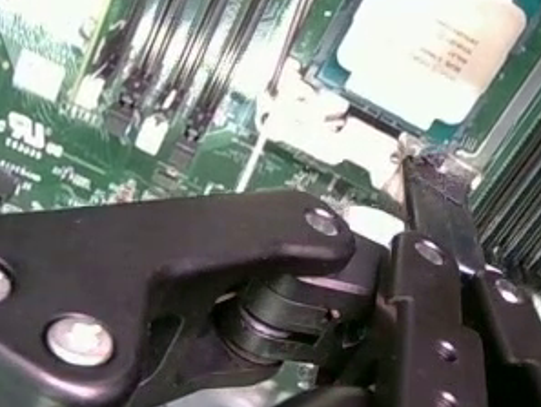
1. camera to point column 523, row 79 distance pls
From the viewpoint of this photo, point column 523, row 79 is 21 cm away.
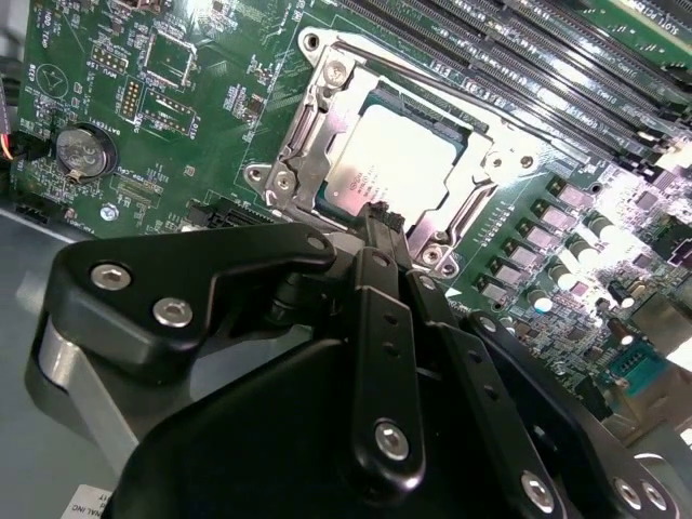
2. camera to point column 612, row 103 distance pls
From the viewpoint of this photo, point column 612, row 103 is 16 cm away.
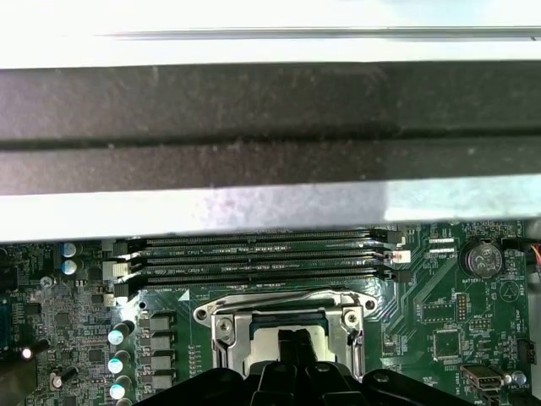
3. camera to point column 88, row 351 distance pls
From the viewpoint of this photo, point column 88, row 351 is 18 cm away.
